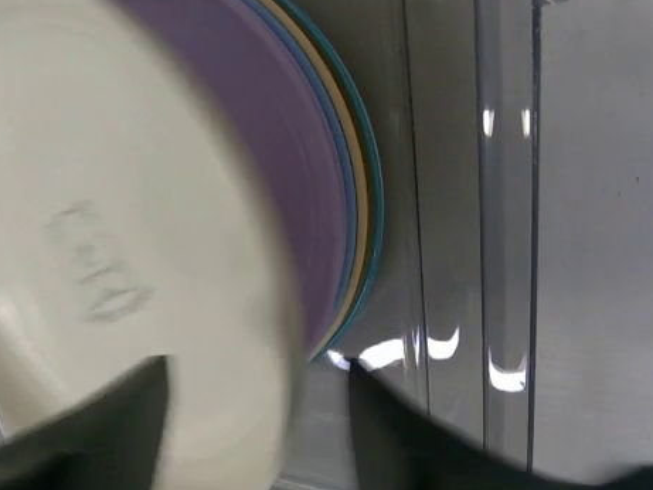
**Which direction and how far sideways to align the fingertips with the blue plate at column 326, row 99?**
2.2 cm right

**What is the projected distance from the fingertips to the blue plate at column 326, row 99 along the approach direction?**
9.7 cm

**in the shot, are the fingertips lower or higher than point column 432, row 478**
higher

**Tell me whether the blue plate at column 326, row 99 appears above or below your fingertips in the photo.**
above

